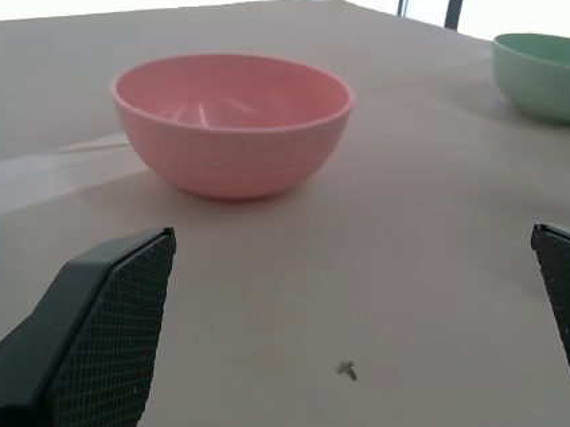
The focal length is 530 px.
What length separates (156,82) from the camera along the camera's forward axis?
1.194 feet

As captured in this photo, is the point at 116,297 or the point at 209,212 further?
the point at 209,212

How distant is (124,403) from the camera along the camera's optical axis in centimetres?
7.8

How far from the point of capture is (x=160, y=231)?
10.2 cm

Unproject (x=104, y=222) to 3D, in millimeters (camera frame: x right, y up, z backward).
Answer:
(-102, -5, -302)

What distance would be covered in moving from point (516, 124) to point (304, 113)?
0.737 feet

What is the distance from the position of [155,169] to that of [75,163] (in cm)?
7.7

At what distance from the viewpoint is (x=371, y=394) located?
0.21m

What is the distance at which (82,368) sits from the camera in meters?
0.07

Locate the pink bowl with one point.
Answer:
[231, 124]

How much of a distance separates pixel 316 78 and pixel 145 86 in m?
0.12

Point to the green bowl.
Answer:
(554, 75)

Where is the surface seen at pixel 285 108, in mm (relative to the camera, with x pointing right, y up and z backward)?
(1, 77, -381)

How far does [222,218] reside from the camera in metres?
0.31

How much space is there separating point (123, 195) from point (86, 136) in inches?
3.68

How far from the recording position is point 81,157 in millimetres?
366

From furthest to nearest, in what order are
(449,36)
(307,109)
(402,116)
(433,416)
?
(449,36), (402,116), (307,109), (433,416)

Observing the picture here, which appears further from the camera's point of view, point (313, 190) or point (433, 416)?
point (313, 190)

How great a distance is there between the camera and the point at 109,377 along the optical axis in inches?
2.89
